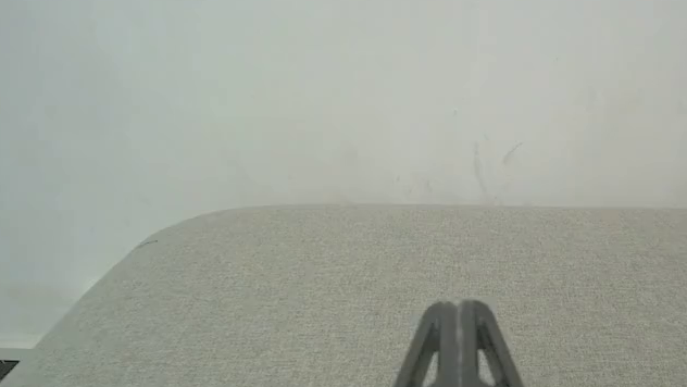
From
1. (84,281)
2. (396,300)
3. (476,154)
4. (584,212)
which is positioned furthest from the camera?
(84,281)

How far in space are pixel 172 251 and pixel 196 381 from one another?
0.172 m

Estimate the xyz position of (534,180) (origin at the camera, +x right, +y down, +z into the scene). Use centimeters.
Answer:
(21.5, -1.6, 59.2)

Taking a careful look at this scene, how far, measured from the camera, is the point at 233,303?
0.364 m

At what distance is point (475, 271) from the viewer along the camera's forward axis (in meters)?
0.351

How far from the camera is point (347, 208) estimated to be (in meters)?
0.487

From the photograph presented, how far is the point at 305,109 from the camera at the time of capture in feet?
2.022

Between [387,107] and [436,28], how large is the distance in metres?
0.099

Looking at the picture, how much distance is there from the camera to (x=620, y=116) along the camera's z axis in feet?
1.742

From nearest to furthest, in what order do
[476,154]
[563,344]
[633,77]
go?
[563,344] < [633,77] < [476,154]

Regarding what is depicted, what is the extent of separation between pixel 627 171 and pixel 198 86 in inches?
18.79

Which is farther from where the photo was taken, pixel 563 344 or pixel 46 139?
pixel 46 139

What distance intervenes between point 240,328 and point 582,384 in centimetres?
20.0

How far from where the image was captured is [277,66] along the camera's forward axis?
0.599 meters

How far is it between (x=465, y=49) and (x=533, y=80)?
0.076 m

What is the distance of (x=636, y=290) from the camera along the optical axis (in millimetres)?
301

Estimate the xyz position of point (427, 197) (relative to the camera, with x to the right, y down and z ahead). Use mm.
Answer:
(97, 4, 637)

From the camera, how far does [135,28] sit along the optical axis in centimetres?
61.2

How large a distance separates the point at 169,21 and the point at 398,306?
41.4cm

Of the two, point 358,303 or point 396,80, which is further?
point 396,80

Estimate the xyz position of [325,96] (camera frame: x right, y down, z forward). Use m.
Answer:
(-0.017, -0.103, 0.603)

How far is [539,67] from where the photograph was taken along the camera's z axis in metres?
0.529

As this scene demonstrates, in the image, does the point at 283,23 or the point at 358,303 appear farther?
the point at 283,23
